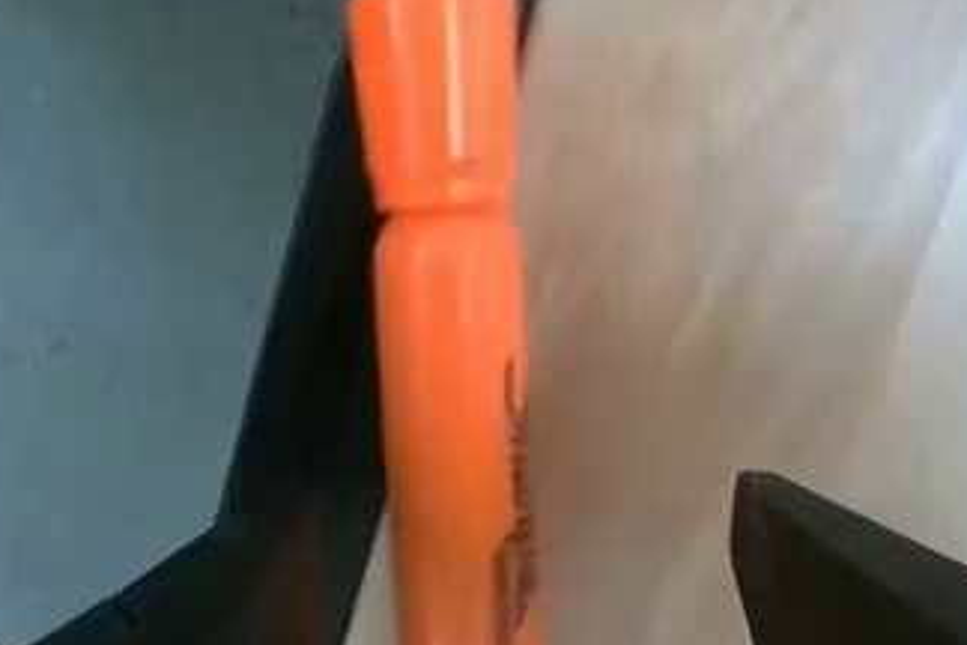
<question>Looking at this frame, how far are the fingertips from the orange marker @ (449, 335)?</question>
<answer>My estimate: 2.1 centimetres.</answer>
